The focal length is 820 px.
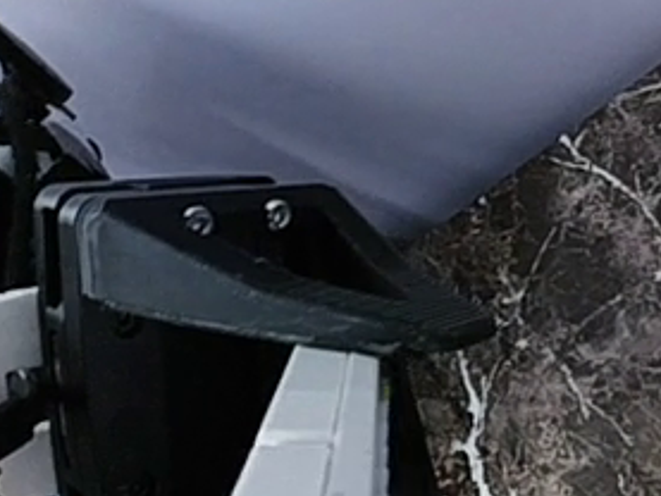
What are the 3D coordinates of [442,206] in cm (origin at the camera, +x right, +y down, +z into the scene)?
(9.8, -3.7, 71.2)

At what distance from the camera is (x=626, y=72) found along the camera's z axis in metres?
0.657

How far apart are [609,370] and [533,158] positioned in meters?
0.227

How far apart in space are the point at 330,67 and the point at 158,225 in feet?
1.601

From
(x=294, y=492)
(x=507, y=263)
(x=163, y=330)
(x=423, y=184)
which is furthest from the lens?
(x=423, y=184)

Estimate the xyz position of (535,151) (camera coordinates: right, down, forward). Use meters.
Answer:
(0.178, -0.084, 0.691)

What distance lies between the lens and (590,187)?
23.05 inches

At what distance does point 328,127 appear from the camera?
656 millimetres

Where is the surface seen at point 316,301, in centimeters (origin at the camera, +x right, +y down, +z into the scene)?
(-0.2, 0.9, 14.1)

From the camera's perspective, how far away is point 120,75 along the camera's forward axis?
61.0cm

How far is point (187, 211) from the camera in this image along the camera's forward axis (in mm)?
167

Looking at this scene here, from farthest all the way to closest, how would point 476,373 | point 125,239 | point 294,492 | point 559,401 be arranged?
point 476,373 → point 559,401 → point 125,239 → point 294,492

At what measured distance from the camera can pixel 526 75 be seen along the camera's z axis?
0.647 m

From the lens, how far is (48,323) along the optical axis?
18.1cm

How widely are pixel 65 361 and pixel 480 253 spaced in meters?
0.485

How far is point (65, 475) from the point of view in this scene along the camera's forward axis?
18.6cm

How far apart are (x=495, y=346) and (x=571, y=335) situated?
0.197 ft

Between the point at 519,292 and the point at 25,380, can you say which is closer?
the point at 25,380

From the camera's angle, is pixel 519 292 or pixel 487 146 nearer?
pixel 519 292

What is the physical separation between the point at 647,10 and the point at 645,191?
0.600ft

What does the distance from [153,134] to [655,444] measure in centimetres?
43.6

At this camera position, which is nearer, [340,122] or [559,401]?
[559,401]

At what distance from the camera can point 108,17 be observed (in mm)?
582
